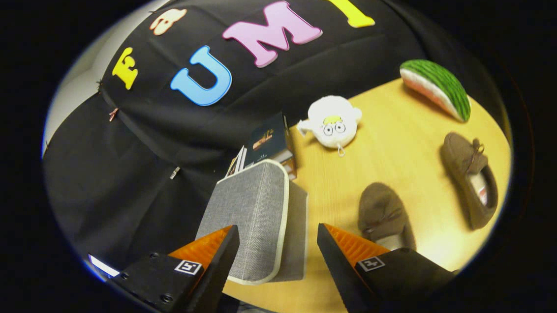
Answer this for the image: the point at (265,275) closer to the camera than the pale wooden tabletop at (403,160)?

yes

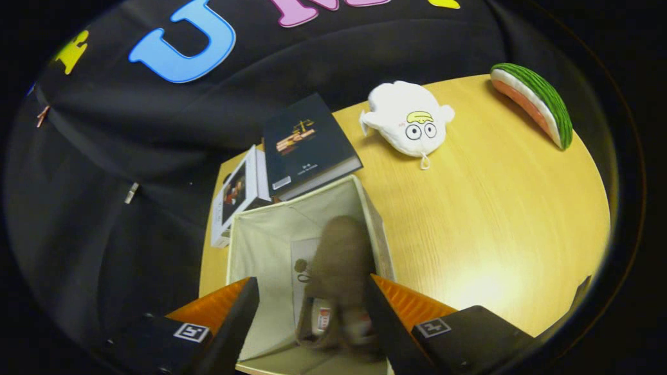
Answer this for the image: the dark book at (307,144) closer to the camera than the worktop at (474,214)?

no

